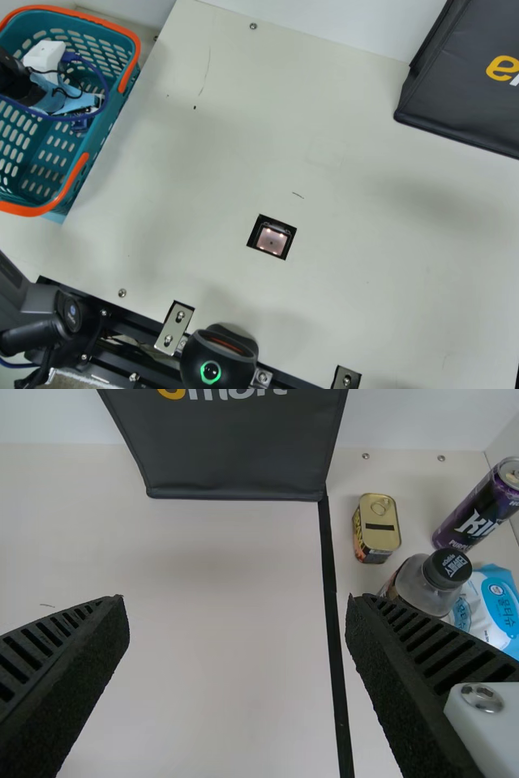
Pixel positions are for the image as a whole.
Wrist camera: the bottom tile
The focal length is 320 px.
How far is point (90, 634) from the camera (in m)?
0.087
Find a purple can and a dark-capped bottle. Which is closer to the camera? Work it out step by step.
Purple can: at (479, 511), depth ≈ 41.6 cm
Dark-capped bottle: at (430, 584), depth ≈ 31.8 cm
Compare the depths: 31.8 < 41.6
Answer: dark-capped bottle
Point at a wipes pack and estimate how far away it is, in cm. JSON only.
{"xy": [491, 608], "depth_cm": 41.4}
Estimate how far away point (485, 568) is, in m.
0.468
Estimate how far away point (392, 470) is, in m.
0.577
